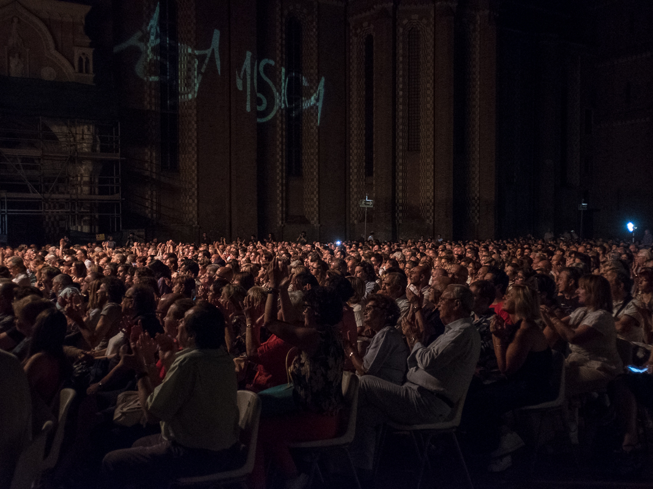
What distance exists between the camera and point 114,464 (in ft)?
13.2

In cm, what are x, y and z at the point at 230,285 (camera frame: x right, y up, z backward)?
(-100, -42, -689)

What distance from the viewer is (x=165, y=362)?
14.9 feet

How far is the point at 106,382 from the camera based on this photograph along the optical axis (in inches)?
193

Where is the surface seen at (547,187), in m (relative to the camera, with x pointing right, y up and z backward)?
(12.68, 3.29, -38.46)

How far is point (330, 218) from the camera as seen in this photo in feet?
111

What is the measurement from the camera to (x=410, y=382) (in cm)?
492

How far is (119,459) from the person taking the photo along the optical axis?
4029mm

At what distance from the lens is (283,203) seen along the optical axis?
32495mm

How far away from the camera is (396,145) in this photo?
33.9 m

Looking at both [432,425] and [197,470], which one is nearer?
[197,470]

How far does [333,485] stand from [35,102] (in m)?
23.9

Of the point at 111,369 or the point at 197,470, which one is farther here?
the point at 111,369

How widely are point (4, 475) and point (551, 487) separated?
388 cm

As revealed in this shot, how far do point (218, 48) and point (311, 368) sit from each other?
1107 inches

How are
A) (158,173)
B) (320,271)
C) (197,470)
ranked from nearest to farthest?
(197,470) < (320,271) < (158,173)

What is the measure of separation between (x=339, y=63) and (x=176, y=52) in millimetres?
8741

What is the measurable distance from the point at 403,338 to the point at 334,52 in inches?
1196

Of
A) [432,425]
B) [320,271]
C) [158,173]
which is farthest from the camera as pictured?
[158,173]

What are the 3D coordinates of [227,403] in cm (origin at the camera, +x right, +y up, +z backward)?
(-57, -93, -386)

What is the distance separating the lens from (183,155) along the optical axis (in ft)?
97.4

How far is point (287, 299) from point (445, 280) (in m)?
2.82

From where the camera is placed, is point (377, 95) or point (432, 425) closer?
point (432, 425)
